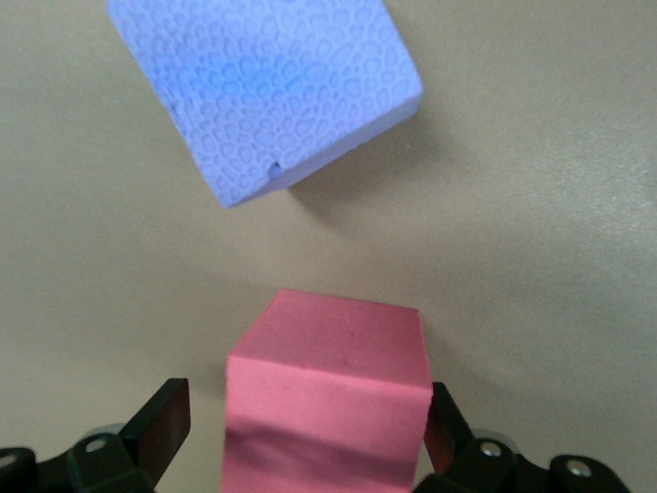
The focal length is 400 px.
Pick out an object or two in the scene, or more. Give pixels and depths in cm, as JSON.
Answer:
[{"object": "purple block", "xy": [270, 88], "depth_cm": 9.5}, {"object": "pinkish-red block", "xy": [326, 396], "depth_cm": 11.3}]

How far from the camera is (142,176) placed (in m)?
0.168

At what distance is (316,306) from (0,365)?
0.574 ft

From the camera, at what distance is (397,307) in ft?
0.541

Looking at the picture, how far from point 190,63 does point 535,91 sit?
117 mm

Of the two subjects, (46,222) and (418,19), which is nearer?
(418,19)

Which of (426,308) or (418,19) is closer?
(418,19)

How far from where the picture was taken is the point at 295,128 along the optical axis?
3.78 inches

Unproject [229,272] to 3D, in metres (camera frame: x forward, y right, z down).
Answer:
(0.173, -0.045, 0.009)

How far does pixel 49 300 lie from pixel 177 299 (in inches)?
2.61

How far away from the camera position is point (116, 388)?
19.7cm

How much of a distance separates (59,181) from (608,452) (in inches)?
10.50

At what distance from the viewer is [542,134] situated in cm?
14.4

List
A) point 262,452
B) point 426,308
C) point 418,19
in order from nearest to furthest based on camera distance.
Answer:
1. point 262,452
2. point 418,19
3. point 426,308

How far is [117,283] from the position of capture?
18.2cm

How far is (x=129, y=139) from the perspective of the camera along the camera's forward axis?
0.543ft

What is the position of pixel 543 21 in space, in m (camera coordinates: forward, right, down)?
(0.136, 0.073, -0.079)

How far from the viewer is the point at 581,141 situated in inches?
5.62
